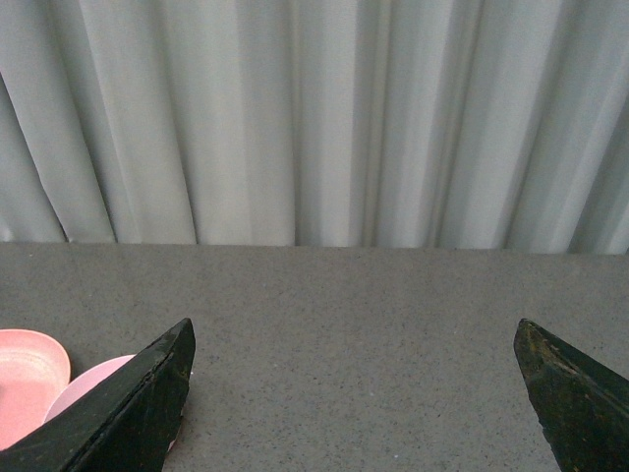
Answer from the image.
How long would a straight line from the point at (x=544, y=314) to the point at (x=463, y=17) be? Measure in cm. Round it.
42

Need depth of the point at (x=162, y=73) from the camera. Measure in cm. Round it.
54

How far off is the point at (x=544, y=314) from whoever took this picture? Measure in cm. Round it.
53

